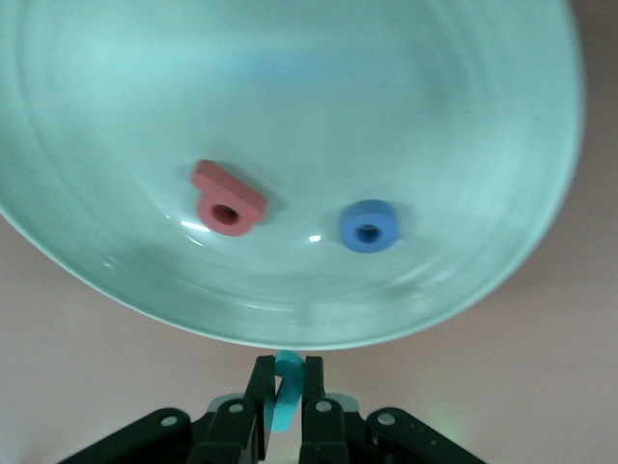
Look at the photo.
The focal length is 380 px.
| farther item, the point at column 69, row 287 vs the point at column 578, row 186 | the point at column 69, row 287 |
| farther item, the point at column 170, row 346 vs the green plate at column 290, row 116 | the point at column 170, row 346 |
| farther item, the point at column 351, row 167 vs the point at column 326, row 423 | the point at column 351, row 167 |
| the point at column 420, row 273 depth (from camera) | 0.167 m |
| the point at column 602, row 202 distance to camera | 0.147 m |
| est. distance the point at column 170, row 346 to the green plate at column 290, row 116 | 0.207 m |
